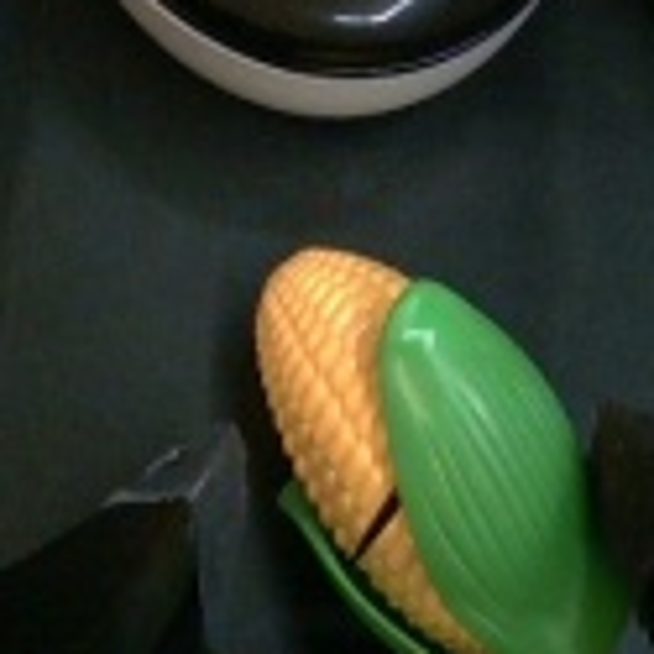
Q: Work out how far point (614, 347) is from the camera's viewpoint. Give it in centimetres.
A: ~18.6 cm.
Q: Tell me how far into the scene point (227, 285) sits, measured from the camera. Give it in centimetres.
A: ~17.6 cm.
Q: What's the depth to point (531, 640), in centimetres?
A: ~13.1 cm.
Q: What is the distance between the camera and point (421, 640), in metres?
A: ~0.142 m.
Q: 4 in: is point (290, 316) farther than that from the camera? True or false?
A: True.
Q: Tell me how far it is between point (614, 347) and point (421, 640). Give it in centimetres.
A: ~7.7 cm.
